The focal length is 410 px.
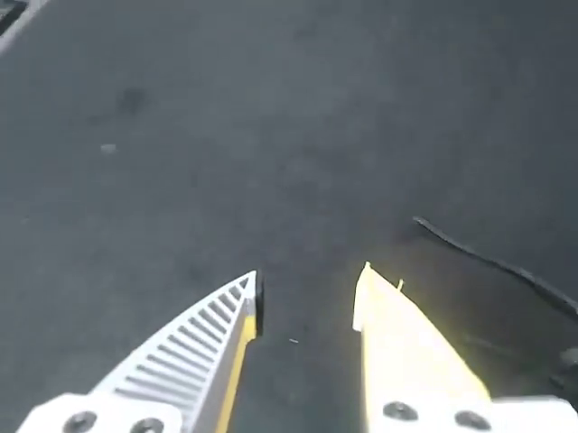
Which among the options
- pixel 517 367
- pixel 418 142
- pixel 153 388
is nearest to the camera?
pixel 153 388

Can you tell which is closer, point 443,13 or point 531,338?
point 531,338

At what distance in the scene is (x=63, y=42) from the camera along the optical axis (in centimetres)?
37.1

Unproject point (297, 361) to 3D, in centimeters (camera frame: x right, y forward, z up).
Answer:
(1.3, 30.1, -11.0)

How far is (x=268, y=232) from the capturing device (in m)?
0.323

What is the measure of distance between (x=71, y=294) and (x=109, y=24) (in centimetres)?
23.8

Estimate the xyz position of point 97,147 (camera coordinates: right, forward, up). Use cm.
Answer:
(-15.4, 34.8, 5.4)

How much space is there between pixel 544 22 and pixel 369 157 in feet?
0.628

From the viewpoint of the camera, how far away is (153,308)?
317mm

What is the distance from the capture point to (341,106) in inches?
13.48

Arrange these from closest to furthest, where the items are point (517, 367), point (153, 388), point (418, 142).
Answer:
1. point (153, 388)
2. point (517, 367)
3. point (418, 142)

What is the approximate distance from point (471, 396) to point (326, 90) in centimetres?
30.2

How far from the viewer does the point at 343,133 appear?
337 mm

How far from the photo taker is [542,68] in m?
0.337

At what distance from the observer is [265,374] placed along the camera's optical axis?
0.987 ft

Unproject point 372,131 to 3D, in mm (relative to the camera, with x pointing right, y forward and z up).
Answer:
(76, 336, 66)

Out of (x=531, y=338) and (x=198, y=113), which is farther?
(x=198, y=113)

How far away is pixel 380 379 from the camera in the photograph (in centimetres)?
8.4

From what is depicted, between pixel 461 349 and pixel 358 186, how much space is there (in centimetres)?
14.1

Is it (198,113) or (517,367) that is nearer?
(517,367)

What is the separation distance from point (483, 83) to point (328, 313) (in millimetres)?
225

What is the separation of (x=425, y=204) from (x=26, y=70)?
1.190 ft

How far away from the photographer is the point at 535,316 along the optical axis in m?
0.297
